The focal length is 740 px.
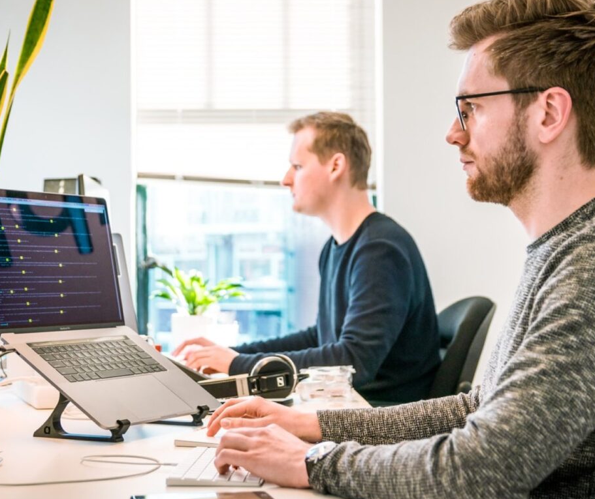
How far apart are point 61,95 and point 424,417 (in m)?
2.70

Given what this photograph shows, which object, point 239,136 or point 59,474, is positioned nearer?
point 59,474

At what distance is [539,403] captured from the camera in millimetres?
828

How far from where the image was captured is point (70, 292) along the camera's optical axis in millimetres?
1399

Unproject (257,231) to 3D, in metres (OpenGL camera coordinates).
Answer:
(-0.19, 0.09, -3.54)

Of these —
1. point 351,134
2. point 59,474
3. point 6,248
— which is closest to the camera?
point 59,474

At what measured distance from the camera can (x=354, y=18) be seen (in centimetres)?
343

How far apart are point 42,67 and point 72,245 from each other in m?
2.25

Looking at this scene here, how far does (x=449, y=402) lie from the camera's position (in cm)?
124

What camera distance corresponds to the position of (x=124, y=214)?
11.0 feet

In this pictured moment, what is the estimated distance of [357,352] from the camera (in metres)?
2.07

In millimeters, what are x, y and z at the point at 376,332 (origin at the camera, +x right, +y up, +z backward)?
(223, -234, -2107)

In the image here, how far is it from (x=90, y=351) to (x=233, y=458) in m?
0.46

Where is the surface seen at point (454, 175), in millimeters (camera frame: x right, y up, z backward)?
(698, 332, -3313)

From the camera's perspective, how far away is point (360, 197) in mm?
2563

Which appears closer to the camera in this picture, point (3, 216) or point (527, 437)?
point (527, 437)

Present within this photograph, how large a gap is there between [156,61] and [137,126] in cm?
31

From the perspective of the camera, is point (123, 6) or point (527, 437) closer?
point (527, 437)

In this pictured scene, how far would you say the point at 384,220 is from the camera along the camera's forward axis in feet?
7.95

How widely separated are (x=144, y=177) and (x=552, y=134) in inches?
101

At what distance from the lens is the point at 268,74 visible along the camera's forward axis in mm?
3444

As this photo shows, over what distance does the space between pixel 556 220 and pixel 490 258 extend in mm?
2257

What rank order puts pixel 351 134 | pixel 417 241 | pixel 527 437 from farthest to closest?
pixel 417 241 > pixel 351 134 > pixel 527 437
